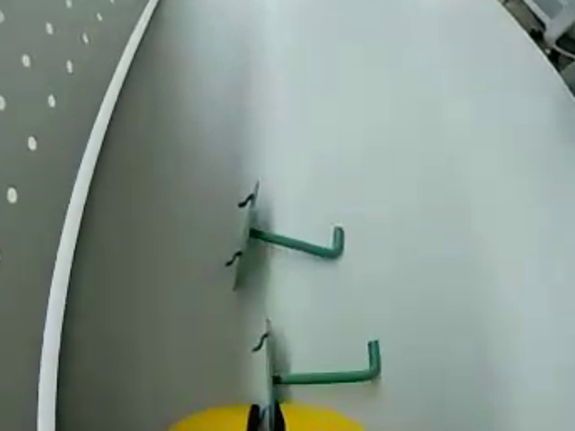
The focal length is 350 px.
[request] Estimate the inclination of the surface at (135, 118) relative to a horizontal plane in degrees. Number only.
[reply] 0
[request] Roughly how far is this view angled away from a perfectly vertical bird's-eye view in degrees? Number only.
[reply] 29
